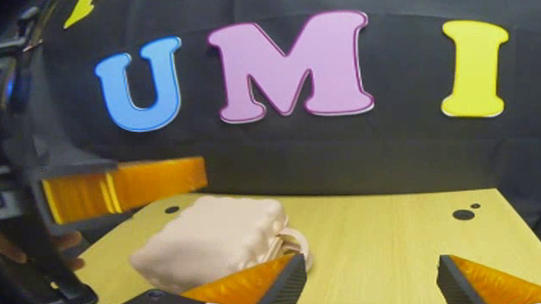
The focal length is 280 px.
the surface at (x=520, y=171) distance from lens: 0.51 m
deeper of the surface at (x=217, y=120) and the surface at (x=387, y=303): the surface at (x=217, y=120)
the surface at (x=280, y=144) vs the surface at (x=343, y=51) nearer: the surface at (x=343, y=51)
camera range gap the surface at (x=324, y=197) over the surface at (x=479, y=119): 0.26 m
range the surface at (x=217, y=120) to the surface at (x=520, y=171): 0.85 m
